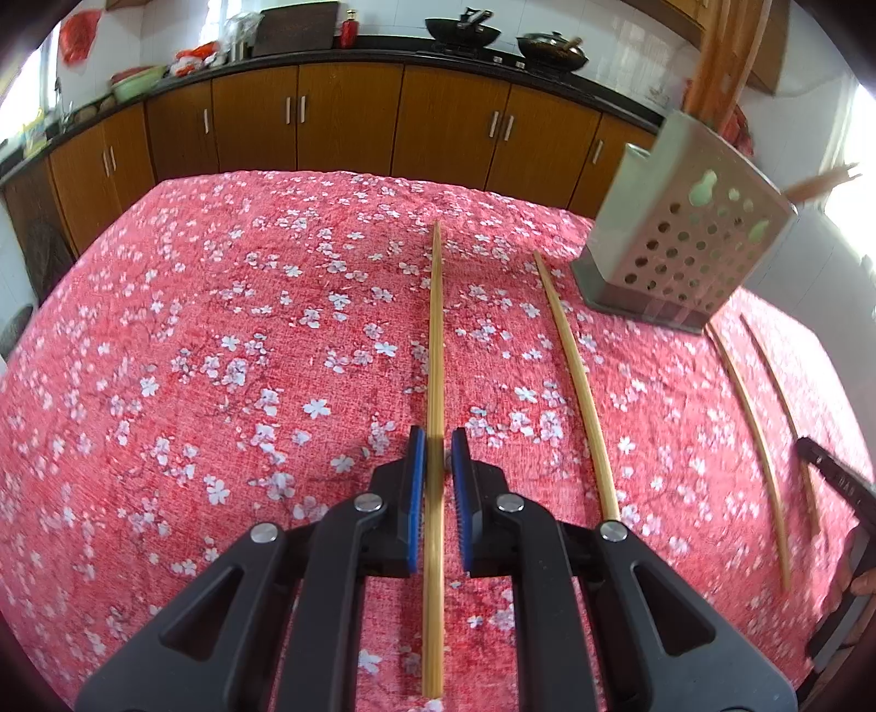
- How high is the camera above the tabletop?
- The camera is 12.2 centimeters above the tabletop.
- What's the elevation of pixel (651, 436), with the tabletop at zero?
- Measured up from the tabletop, pixel (651, 436) is at 0.0 centimeters.
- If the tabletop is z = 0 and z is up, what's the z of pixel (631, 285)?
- Relative to the tabletop, the height of pixel (631, 285) is 2.5 centimeters.
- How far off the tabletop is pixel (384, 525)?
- Relative to the tabletop, the height of pixel (384, 525) is 3.9 centimeters.
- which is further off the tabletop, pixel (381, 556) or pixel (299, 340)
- Of pixel (381, 556) and pixel (299, 340), pixel (381, 556) is higher.
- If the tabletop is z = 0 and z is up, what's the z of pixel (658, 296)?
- Measured up from the tabletop, pixel (658, 296) is at 2.4 centimeters.
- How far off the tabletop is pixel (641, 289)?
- Pixel (641, 289) is 2.5 centimeters above the tabletop.
